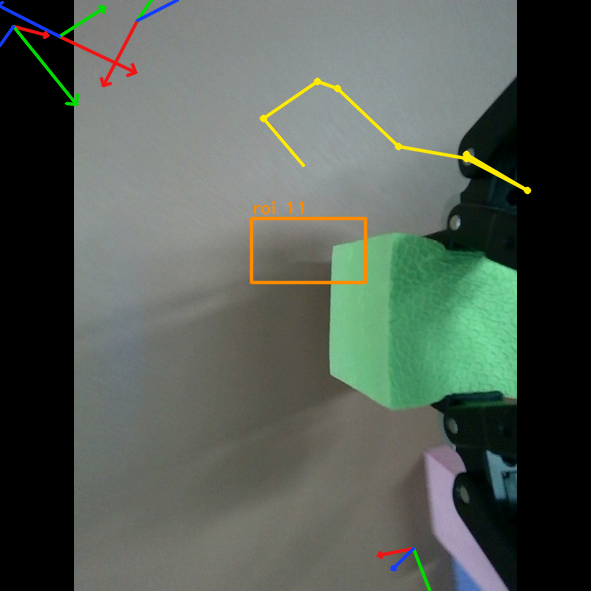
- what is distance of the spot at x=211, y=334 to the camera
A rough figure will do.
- ~18cm
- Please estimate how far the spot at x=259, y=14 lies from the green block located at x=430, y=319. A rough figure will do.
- ~17cm
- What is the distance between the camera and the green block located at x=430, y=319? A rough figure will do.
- ~12cm
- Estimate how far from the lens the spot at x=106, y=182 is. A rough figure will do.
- ~16cm
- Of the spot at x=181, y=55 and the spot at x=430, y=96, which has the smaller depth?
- The spot at x=181, y=55
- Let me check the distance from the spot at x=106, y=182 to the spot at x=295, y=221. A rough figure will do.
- ~9cm
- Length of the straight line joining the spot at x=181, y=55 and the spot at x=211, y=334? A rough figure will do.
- ~13cm
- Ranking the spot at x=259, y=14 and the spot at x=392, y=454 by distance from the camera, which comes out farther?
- The spot at x=392, y=454
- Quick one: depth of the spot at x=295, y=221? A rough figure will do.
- ~19cm
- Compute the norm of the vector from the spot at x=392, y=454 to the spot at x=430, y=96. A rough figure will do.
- ~21cm
